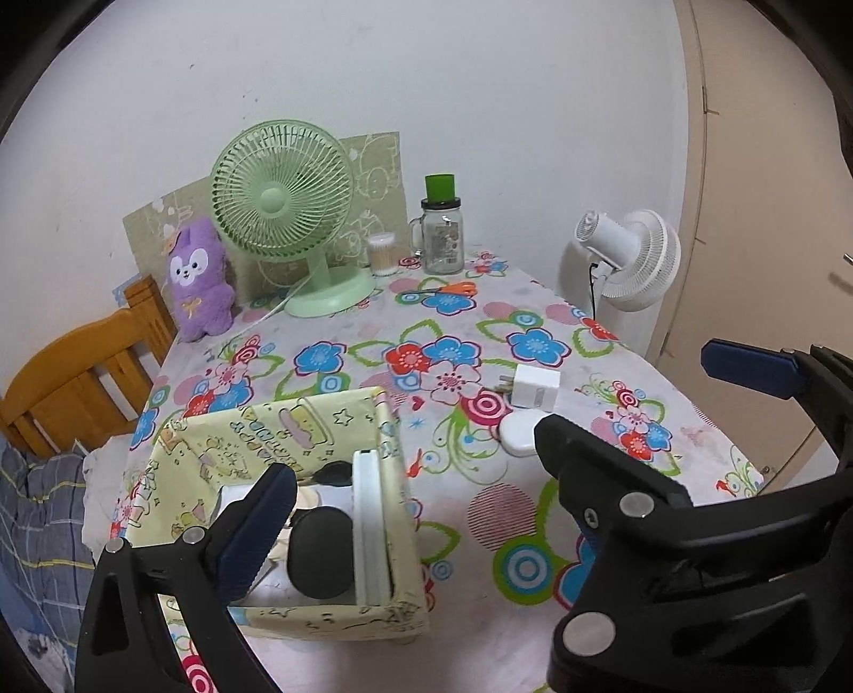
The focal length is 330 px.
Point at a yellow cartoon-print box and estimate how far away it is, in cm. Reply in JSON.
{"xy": [206, 453], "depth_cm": 22.9}
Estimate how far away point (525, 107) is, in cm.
54.8
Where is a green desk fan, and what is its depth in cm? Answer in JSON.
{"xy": [282, 179], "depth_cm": 33.7}
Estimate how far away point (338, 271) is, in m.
0.604
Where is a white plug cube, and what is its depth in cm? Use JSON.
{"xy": [534, 386], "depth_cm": 30.6}
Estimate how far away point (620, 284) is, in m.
0.704
